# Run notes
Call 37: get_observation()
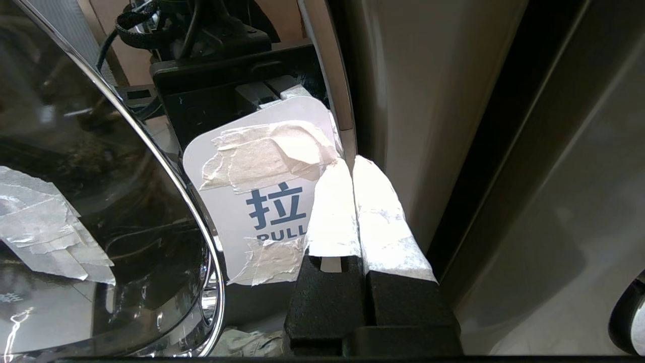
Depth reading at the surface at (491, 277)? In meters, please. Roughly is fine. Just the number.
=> 0.23
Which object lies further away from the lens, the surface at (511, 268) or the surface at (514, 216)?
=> surface at (511, 268)
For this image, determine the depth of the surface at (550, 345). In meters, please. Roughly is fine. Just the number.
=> 0.28
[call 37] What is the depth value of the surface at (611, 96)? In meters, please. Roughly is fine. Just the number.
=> 0.13
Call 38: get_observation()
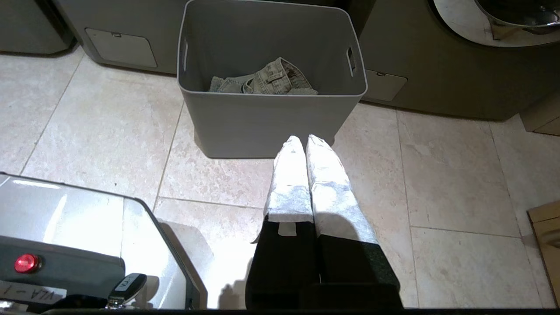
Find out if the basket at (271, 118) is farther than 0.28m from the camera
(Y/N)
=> Y.
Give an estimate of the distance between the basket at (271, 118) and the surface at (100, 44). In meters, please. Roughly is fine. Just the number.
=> 0.55
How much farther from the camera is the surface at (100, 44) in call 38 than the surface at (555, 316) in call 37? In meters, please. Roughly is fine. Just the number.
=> 0.52
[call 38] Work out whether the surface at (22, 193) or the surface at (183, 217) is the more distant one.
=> surface at (183, 217)
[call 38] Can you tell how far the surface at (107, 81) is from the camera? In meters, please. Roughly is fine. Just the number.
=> 0.84
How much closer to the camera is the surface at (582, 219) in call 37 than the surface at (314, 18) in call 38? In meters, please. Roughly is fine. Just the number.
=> 0.48
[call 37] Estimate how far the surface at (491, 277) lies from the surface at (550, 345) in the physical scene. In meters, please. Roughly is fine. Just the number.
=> 0.11
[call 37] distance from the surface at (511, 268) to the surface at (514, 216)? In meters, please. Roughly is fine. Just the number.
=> 0.05
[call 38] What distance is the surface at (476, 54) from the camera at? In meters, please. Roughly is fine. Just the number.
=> 0.69
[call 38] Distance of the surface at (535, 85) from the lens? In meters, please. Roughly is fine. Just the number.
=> 0.78
